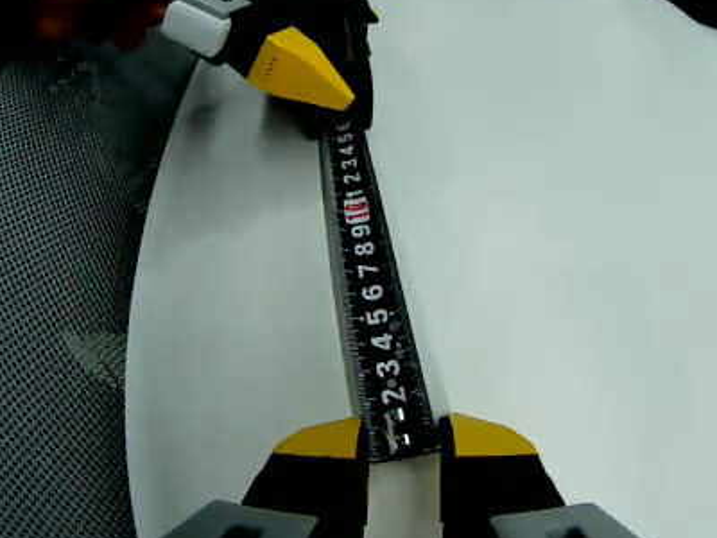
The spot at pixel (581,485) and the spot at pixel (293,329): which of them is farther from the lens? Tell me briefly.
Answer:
It's the spot at pixel (293,329).
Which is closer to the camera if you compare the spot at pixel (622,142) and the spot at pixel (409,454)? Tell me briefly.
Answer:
The spot at pixel (409,454) is the nearer one.
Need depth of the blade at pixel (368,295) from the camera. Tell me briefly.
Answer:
Looks like 0.140 m.
